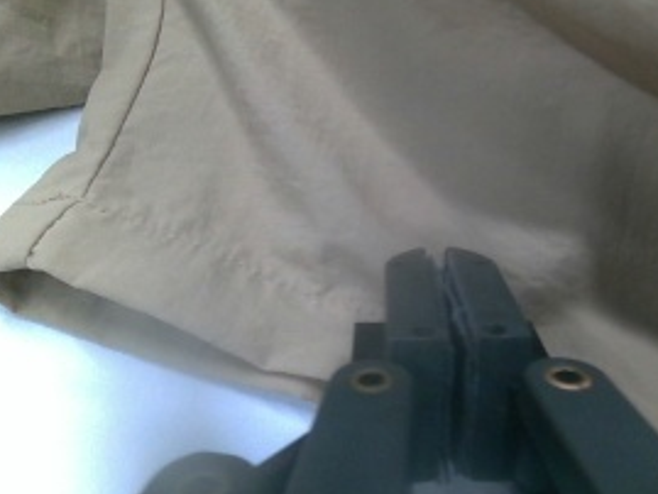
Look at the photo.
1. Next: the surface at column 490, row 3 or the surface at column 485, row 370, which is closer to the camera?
Should be the surface at column 485, row 370.
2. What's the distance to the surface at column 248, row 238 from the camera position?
I'd estimate 11.7 centimeters.
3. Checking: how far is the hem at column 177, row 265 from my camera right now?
About 10.9 centimeters.
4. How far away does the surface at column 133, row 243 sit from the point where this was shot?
About 10.9 centimeters.
